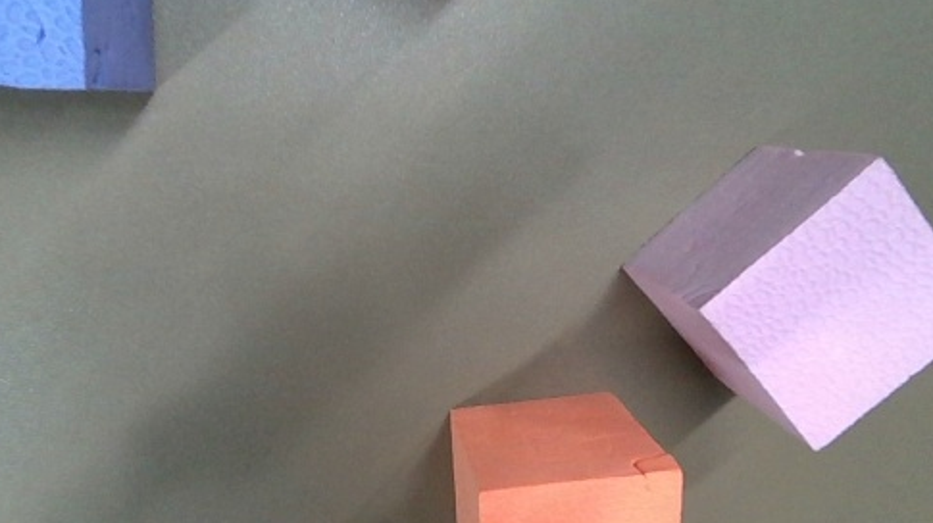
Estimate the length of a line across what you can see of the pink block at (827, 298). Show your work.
Actual span ≈ 8.0 cm
Edge pixels: (723, 179), (901, 384)
Span in pixels = √((901 - 723)² + (384 - 179)²) = 271 px
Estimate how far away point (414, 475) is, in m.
0.270
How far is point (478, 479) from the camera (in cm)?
21.4
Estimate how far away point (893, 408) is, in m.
0.280
